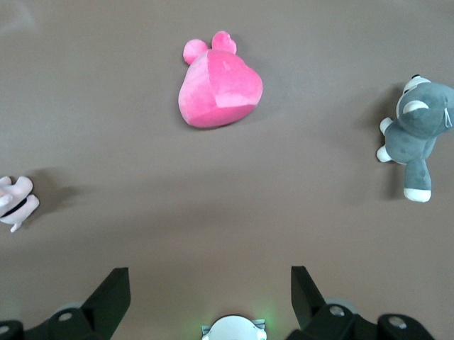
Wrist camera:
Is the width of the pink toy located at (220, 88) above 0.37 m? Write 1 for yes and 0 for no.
0

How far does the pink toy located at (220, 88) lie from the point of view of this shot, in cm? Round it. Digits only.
55

